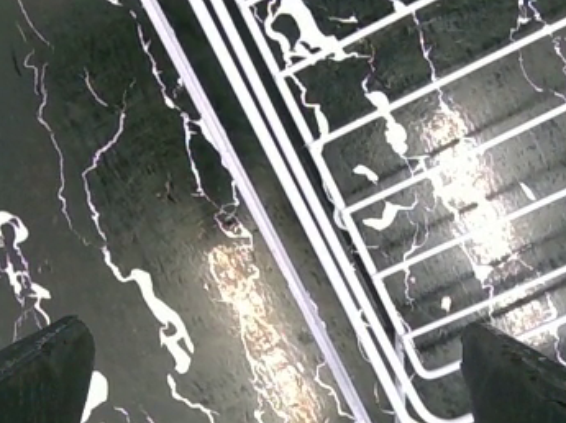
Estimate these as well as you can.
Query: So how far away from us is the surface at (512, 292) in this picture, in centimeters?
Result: The surface at (512, 292) sits about 28.0 cm away.
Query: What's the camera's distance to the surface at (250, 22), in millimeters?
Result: Around 266 mm.
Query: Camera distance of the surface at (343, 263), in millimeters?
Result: Roughly 276 mm from the viewpoint.
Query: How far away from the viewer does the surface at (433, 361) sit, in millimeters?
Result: Close to 287 mm.
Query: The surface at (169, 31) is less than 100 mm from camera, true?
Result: No.
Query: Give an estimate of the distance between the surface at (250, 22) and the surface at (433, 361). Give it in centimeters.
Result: 16.8 cm or so.
